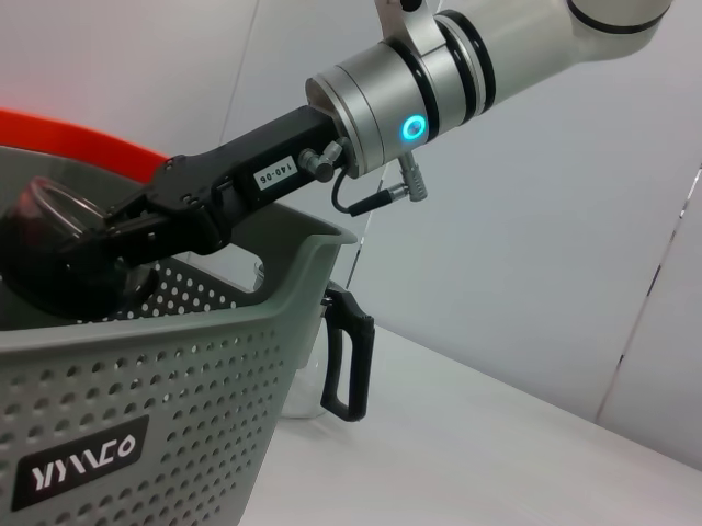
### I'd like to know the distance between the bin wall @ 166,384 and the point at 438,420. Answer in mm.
I'd say 463 mm.

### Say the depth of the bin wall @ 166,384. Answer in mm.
It's 276 mm away.

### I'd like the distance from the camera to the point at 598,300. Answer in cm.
85.8 cm or so.

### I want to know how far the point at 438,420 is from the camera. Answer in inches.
Somewhere near 27.2 in.

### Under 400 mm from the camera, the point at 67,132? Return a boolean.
False

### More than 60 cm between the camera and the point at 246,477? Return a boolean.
False

